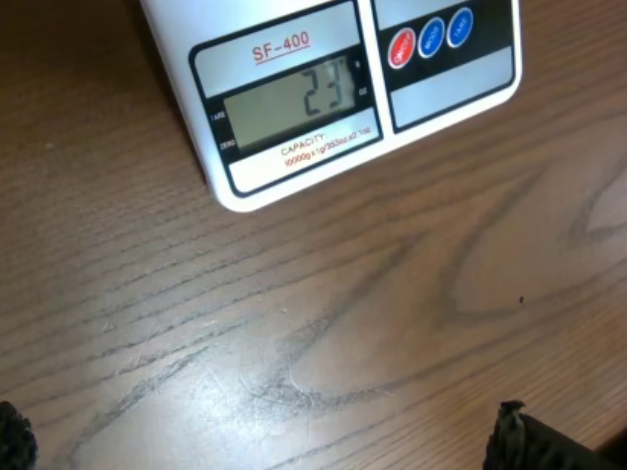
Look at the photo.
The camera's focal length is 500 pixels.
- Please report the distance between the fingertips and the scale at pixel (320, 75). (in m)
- Around 0.139 metres.
